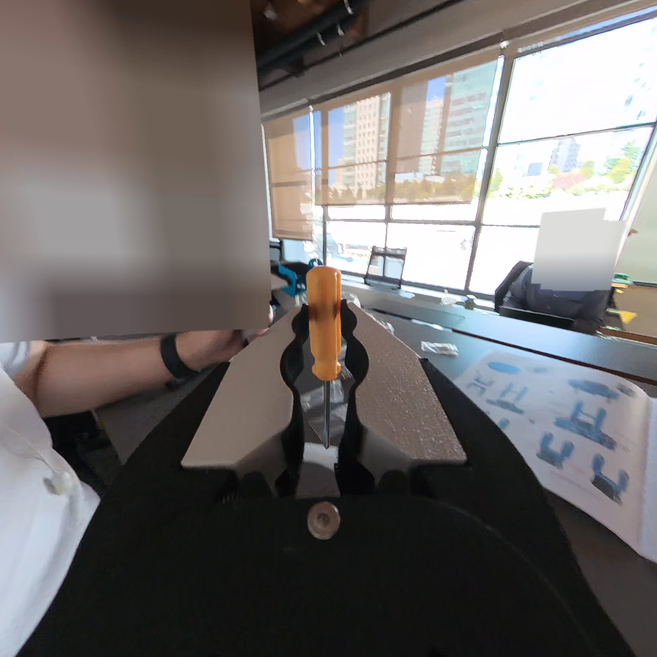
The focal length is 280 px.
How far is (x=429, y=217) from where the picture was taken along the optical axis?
3.587m

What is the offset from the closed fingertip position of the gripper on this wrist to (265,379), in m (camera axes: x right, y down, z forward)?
(-0.018, 0.029, -0.067)

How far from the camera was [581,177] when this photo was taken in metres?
2.596

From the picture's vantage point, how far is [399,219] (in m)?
3.858

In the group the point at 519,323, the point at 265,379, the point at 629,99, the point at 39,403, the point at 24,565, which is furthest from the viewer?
the point at 629,99

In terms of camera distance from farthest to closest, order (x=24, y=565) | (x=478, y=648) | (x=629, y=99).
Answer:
(x=629, y=99) → (x=24, y=565) → (x=478, y=648)

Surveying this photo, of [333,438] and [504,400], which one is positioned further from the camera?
[504,400]

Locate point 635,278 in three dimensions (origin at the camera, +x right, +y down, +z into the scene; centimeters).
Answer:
(299.9, -48.9, 268.9)

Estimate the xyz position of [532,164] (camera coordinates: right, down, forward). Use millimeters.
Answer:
(2060, -1650, 2778)

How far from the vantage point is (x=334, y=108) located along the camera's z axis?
3888 millimetres

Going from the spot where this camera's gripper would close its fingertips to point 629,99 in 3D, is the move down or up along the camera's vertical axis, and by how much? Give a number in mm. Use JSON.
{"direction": "up", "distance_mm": 1866}

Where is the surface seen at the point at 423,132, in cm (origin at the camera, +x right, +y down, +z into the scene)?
(113.1, -234.2, 329.5)

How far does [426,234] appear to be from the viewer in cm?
368.9

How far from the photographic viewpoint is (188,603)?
0.041 metres

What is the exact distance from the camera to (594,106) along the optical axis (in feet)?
7.848

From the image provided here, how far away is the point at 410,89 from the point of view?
3220 millimetres

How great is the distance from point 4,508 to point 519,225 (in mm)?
3856

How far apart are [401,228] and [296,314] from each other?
415.1 cm

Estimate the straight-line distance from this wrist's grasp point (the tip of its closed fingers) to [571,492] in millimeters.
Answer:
287

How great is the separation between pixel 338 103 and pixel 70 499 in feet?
15.967

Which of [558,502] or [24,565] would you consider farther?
[558,502]

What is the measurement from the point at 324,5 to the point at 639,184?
10.928 ft

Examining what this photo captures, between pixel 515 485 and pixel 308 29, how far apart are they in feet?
13.342

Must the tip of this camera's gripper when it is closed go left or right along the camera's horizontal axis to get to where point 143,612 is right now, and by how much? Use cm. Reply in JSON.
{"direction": "left", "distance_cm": 2.5}

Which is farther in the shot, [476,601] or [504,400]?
[504,400]

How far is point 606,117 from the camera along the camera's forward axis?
2371mm

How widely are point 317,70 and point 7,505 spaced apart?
499.0 cm
